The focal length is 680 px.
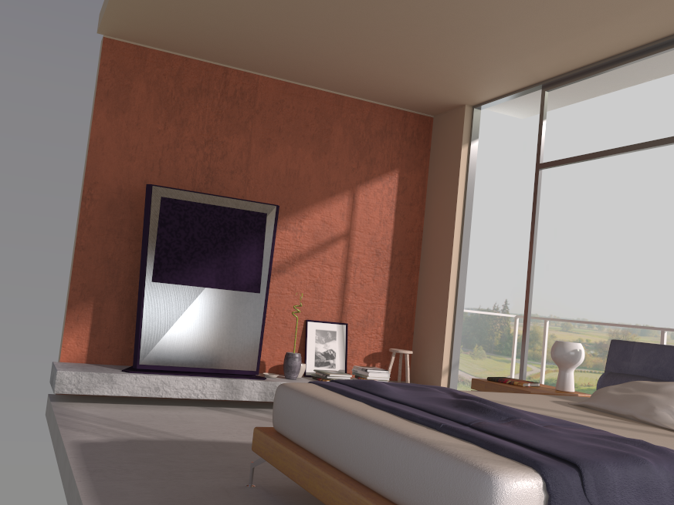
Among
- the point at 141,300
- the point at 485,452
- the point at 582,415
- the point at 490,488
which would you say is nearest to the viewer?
the point at 490,488

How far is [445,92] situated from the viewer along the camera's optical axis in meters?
6.68

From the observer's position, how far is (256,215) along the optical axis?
617 centimetres

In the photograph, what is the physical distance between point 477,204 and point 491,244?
1.44 meters

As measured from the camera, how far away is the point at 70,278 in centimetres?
587

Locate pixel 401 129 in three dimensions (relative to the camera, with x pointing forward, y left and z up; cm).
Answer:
(732, -68, 132)

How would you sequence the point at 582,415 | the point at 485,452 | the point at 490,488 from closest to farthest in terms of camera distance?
the point at 490,488, the point at 485,452, the point at 582,415

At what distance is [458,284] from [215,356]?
8.31 ft

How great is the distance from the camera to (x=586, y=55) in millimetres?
5439

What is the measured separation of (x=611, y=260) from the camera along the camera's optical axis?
22.5 metres

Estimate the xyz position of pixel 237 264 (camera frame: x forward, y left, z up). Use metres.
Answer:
(6.05, 0.88, -0.10)

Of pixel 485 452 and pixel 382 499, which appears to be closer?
pixel 485 452

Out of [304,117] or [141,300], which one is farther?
[304,117]

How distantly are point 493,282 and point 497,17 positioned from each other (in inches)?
749

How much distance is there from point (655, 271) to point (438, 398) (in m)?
21.2

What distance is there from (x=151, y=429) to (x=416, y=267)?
3.53 meters

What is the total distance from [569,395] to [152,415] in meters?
3.07

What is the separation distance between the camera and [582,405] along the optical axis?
385cm

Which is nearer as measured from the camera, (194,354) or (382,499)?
(382,499)

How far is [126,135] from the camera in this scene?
19.9 ft

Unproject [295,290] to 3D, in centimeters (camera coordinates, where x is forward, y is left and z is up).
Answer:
(674, 41, -37)

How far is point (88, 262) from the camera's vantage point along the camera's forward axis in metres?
5.91

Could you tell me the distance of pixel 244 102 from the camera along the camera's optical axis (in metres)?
6.56
